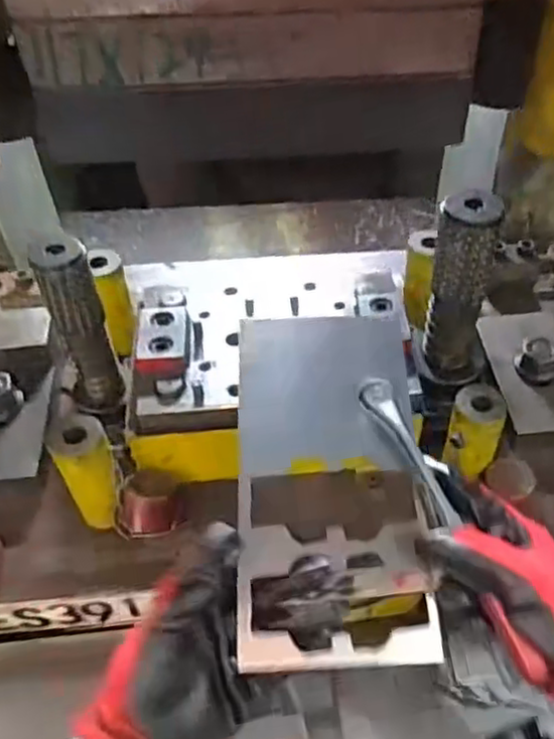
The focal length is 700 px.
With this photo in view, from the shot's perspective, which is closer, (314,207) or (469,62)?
(469,62)

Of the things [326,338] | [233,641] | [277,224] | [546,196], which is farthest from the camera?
[277,224]

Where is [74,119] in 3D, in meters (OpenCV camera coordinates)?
(-0.520, -0.637, 1.987)

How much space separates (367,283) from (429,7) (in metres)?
0.30

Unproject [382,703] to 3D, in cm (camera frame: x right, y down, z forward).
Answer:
(9.1, 29.0, 56.8)

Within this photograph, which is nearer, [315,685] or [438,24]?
[438,24]

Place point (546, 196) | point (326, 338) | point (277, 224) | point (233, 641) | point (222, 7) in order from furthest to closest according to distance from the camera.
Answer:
1. point (277, 224)
2. point (546, 196)
3. point (326, 338)
4. point (233, 641)
5. point (222, 7)

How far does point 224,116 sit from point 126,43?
5.818ft

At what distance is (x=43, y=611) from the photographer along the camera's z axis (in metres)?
0.54

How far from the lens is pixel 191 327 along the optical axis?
59.9 centimetres

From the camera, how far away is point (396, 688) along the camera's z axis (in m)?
0.57

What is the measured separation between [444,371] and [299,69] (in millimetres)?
310

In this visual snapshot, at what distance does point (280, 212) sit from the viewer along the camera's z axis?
149.5 centimetres

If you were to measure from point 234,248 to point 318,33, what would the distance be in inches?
40.06

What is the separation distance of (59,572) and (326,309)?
310mm

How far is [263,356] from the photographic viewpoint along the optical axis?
51.5 cm

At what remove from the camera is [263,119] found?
2.05 m

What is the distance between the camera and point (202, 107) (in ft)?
6.69

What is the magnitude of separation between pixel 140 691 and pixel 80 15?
326mm

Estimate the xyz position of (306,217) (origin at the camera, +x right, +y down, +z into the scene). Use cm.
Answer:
(6.5, -30.0, 147.6)

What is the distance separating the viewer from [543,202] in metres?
1.02

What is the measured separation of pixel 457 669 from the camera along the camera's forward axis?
22.00 inches

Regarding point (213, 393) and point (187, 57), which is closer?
point (187, 57)
